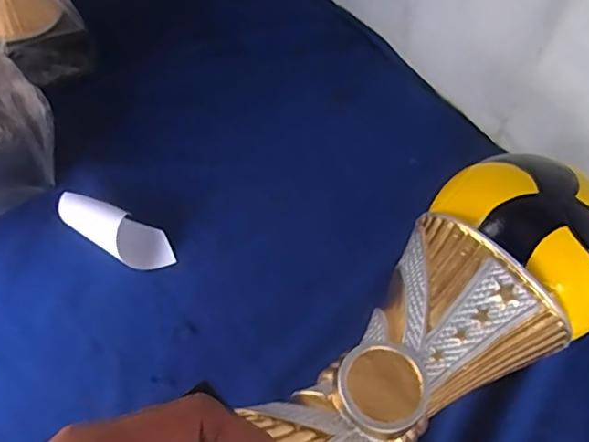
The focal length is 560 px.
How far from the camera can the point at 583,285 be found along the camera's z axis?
47.0cm

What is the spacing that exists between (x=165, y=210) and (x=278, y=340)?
205 mm

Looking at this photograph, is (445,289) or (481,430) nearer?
(445,289)

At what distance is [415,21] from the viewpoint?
763 mm

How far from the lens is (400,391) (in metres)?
0.396

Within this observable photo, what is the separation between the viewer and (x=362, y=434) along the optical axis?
0.386 m

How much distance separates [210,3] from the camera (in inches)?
33.43

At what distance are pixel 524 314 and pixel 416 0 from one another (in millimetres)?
487

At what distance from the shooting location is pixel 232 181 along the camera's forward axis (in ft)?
2.228

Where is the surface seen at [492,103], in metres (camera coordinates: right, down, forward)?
(0.254, -0.150, 0.706)

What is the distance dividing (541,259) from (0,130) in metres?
0.518

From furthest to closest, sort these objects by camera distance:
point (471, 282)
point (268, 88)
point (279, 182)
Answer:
point (268, 88) → point (279, 182) → point (471, 282)

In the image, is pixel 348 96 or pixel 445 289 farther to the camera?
pixel 348 96

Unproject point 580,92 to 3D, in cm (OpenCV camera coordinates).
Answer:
(31.5, -14.1, 60.5)

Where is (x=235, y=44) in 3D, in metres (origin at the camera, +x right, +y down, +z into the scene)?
(-0.087, -0.261, 0.822)

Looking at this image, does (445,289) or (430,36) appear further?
(430,36)

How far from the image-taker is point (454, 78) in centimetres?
74.4

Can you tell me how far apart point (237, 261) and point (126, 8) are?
44.5 centimetres

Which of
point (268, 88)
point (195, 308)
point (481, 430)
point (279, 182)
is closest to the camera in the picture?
point (481, 430)

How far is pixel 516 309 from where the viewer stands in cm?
42.4

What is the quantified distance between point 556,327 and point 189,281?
35.5cm

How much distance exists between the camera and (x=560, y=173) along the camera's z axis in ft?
1.598

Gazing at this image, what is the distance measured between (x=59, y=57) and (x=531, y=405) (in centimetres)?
68.1
